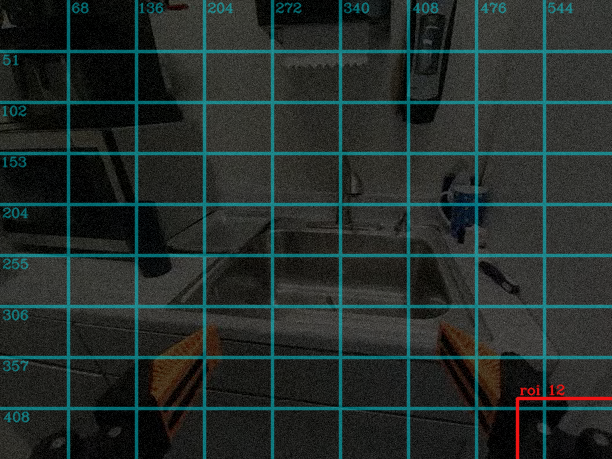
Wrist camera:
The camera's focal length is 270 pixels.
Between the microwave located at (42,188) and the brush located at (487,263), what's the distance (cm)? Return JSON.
{"answer_cm": 112.4}

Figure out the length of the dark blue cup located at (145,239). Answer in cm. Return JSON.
{"answer_cm": 18.2}

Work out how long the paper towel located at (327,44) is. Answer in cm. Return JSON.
{"answer_cm": 19.9}

